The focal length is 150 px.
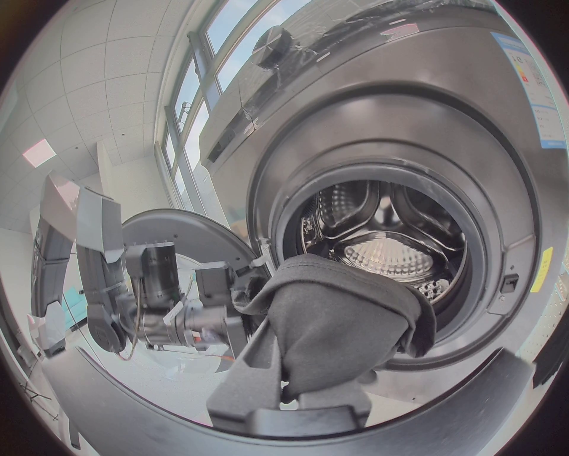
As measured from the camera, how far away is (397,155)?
0.378 feet

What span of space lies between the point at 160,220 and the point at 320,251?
466 mm

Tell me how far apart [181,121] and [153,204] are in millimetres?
2244

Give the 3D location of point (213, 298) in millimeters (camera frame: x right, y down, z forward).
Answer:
(-83, 81, 158)

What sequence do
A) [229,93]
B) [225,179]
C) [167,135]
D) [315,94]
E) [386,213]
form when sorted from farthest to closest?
1. [167,135]
2. [386,213]
3. [225,179]
4. [229,93]
5. [315,94]

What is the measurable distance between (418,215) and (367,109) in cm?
36.5

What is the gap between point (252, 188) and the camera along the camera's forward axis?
260 millimetres

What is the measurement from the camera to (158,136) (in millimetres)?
2562

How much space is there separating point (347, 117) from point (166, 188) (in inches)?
167.52

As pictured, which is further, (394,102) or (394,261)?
(394,261)

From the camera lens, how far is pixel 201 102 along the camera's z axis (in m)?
1.369

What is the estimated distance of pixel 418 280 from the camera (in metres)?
0.378

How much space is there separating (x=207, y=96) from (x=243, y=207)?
1557mm

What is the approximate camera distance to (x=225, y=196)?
32.8cm

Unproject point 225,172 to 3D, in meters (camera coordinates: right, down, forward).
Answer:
(-0.121, -0.111, 0.288)

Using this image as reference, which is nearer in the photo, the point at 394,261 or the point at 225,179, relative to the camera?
the point at 225,179

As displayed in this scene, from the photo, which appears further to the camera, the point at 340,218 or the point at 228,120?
the point at 340,218

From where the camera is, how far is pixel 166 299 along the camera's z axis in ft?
0.466

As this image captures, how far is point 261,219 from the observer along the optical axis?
0.955 ft

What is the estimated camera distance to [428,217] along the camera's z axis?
0.322 m

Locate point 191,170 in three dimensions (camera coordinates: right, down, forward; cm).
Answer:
(-164.7, -99.3, 232.3)

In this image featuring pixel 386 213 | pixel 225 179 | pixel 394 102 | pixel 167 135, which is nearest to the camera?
pixel 394 102

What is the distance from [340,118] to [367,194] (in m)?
0.327
